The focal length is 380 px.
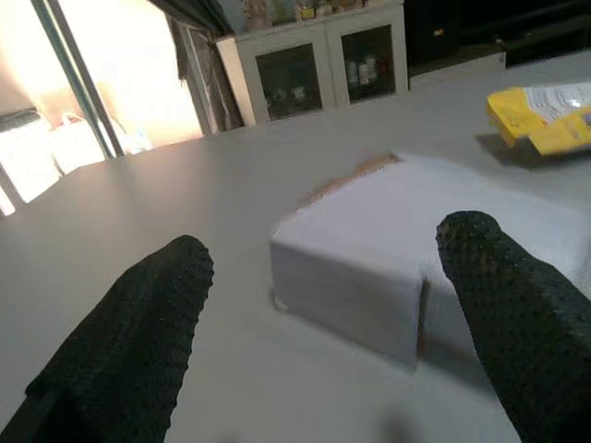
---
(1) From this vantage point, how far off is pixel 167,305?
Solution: about 2.9 inches
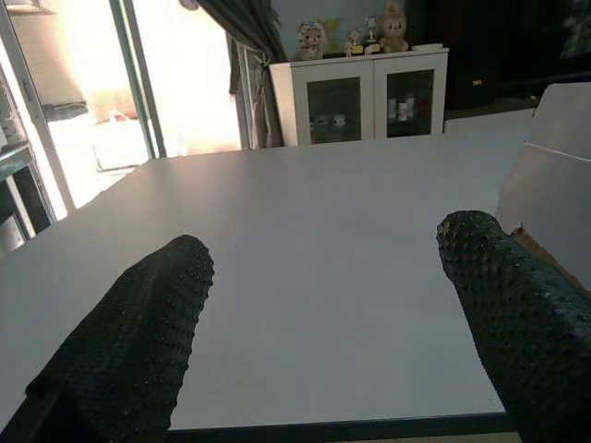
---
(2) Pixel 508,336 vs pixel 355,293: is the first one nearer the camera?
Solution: yes
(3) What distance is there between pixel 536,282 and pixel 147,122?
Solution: about 68.4 inches
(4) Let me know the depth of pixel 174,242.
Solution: about 3.5 inches
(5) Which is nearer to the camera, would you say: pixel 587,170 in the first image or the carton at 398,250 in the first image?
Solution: the carton at 398,250 in the first image
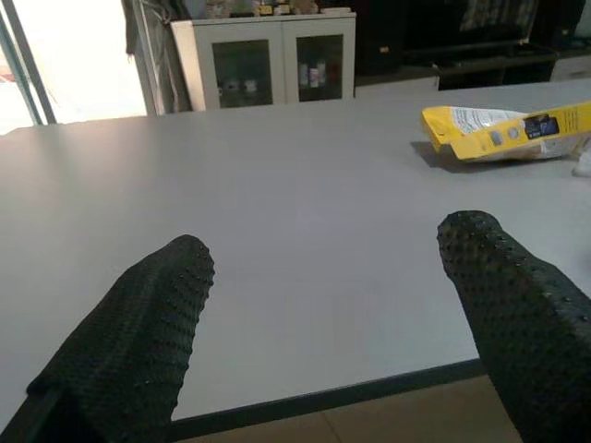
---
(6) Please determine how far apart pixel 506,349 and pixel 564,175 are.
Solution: about 15.6 inches
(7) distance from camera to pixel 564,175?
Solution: about 14.9 inches
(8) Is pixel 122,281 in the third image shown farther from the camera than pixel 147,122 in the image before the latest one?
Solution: no
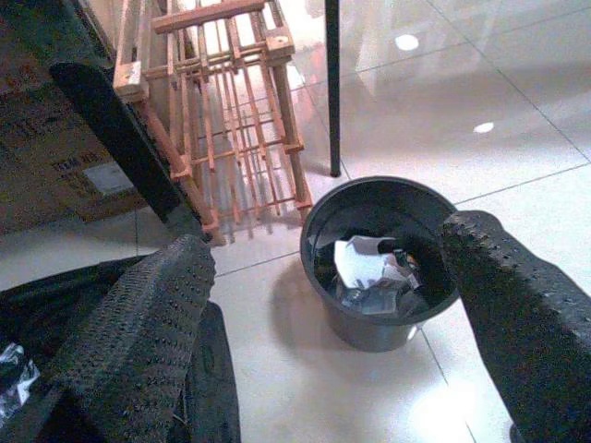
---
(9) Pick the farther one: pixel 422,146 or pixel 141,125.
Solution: pixel 422,146
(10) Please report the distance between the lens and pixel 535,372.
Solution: about 2.6 inches
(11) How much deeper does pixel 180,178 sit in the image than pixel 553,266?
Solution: about 21.4 inches
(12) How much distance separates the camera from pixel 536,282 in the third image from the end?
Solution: about 2.6 inches
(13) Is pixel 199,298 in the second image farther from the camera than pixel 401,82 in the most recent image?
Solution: no
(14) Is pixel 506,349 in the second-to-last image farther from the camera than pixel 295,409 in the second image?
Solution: no
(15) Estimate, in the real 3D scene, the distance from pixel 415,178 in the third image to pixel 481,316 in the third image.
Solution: about 12.7 inches
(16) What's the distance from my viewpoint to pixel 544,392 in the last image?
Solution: about 2.5 inches
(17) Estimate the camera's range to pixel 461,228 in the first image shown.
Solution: about 3.4 inches
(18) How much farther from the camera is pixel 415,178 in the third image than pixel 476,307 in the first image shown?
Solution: 12.0 inches
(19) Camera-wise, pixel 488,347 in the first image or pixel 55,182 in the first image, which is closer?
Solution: pixel 488,347 in the first image
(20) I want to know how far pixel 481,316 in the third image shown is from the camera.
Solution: about 3.1 inches
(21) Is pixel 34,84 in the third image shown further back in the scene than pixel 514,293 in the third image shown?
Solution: yes
